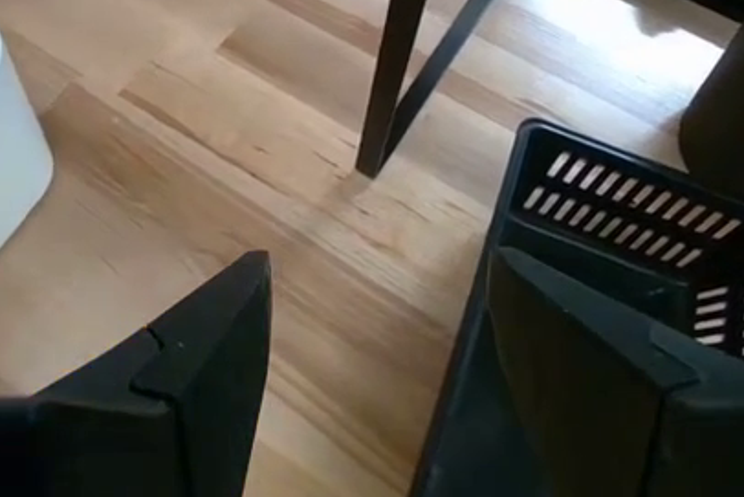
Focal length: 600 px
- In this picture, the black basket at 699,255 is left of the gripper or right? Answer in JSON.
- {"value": "right"}
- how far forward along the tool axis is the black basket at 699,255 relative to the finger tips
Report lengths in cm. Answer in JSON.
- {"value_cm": 12.8}
